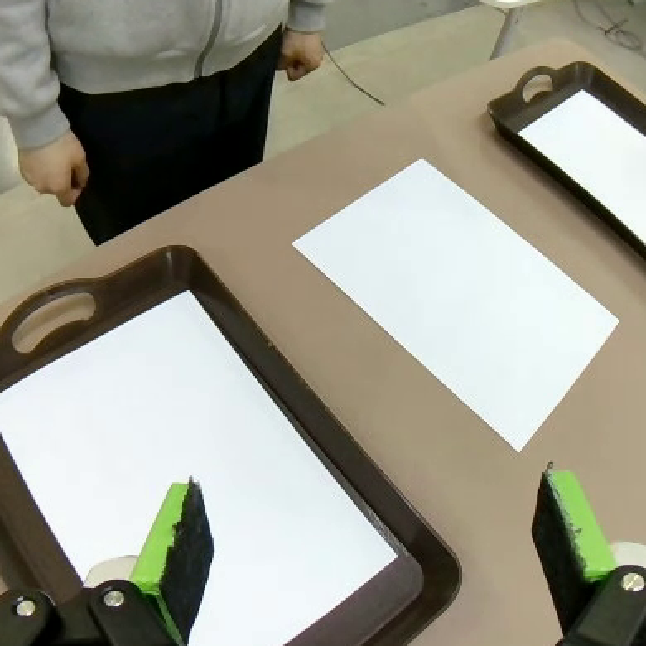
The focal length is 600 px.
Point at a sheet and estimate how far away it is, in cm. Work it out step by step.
Position in the image: (444, 275)
Edges: (361, 197), (569, 387)
Size in the image = √((569 − 361)² + (387 − 197)²) = 282 px
Real size ≈ 29.5 cm
Depth = focal length × real size ÷ size in the image = 600 × 29.5 ÷ 282 = 62.8 cm
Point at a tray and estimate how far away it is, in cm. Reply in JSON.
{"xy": [370, 626], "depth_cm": 40.8}
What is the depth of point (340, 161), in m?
0.665
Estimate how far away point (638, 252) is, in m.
0.669
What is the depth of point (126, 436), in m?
0.452
